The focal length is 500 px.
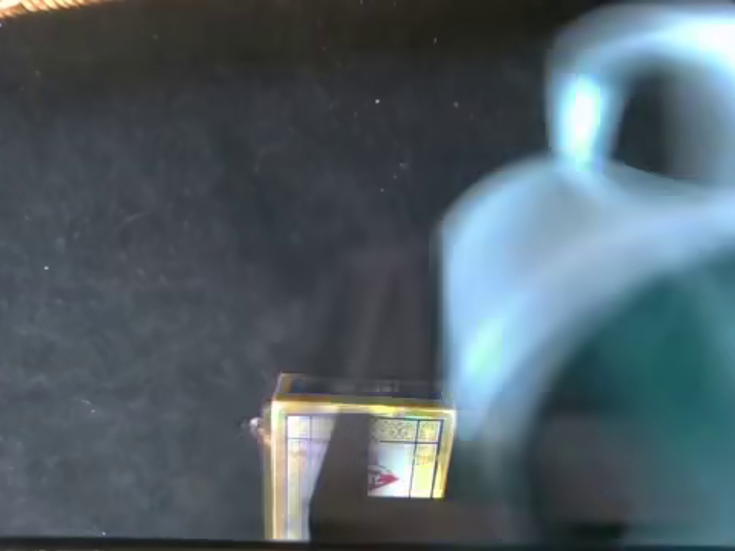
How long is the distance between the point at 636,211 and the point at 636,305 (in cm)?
3.2

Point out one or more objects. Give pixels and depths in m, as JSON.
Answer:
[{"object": "mug", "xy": [680, 306], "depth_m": 0.160}]

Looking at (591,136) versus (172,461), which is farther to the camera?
(172,461)

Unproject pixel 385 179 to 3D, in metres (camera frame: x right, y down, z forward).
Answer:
(0.006, -0.029, 0.154)

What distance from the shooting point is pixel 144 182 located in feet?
0.509

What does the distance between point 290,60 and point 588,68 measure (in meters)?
0.086

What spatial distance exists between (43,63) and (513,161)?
137mm

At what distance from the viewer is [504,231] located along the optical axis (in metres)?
0.154

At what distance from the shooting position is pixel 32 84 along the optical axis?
14.6cm

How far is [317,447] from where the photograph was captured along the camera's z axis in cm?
16.9

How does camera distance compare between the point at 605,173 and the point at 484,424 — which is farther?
the point at 484,424

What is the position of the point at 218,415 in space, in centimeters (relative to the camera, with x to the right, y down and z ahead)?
(-5.4, 5.1, 18.5)

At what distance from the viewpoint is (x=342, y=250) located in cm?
16.2

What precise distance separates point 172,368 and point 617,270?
0.155 metres

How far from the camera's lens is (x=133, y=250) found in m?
0.163

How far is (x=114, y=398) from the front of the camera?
18.2cm

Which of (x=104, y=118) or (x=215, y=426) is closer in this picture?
(x=104, y=118)

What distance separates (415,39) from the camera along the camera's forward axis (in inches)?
5.49
